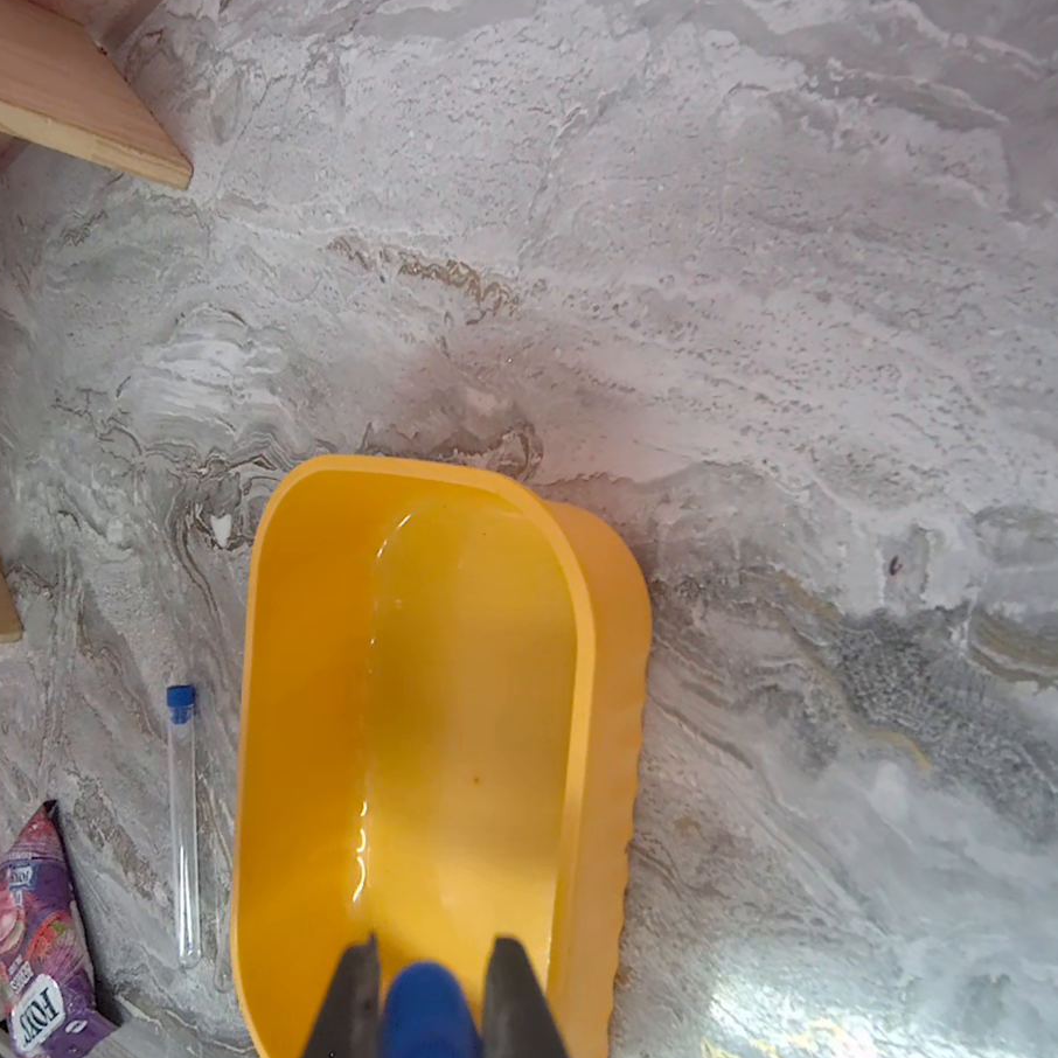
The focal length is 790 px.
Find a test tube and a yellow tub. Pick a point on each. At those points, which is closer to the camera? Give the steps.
Test tube: pixel (175, 693), depth: about 47.6 cm
Yellow tub: pixel (447, 600), depth: about 34.0 cm
Compare the depths: 34.0 < 47.6
Closer to the camera: yellow tub
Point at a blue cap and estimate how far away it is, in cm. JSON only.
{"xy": [432, 1048], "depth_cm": 8.7}
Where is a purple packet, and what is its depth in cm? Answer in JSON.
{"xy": [35, 931], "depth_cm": 57.7}
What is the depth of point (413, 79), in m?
0.352
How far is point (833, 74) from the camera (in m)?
0.238
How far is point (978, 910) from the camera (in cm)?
21.8
